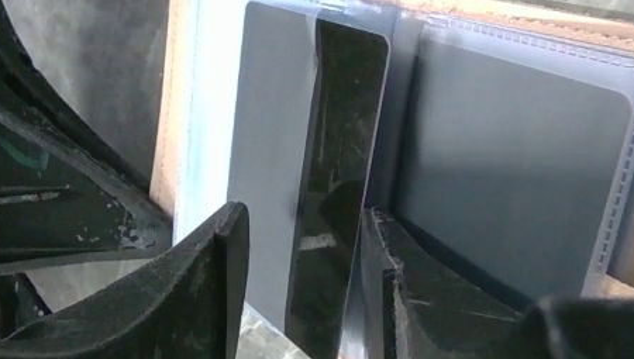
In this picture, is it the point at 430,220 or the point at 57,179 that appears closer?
the point at 430,220

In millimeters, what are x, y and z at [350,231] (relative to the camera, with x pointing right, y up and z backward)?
(8, -13, -150)

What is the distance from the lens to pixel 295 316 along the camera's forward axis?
16.7 centimetres

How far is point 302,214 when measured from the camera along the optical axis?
0.16 metres

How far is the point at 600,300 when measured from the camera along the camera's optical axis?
0.03 m

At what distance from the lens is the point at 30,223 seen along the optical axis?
20.0 cm

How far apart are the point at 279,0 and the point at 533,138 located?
0.238ft

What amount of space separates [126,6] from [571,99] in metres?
0.17

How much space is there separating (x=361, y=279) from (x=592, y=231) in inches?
1.99

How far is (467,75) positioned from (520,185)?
0.03 meters

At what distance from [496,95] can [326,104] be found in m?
0.04

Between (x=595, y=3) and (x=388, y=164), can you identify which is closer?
(x=595, y=3)

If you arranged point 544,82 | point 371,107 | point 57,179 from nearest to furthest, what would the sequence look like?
point 544,82
point 371,107
point 57,179

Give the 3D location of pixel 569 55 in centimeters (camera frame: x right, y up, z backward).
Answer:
(4.8, 2.3, -11.3)

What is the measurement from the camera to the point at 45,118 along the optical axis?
0.20m

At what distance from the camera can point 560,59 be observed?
11.4cm

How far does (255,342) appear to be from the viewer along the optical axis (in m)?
0.20

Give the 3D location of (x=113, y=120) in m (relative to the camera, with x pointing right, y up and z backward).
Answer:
(-0.083, 0.024, -0.250)

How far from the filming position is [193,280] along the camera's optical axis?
0.10m

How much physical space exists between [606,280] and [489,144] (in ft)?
0.11

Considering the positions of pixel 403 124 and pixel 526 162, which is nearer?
pixel 526 162

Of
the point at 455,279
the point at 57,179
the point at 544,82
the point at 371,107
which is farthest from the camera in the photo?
the point at 57,179

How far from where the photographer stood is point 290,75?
154mm
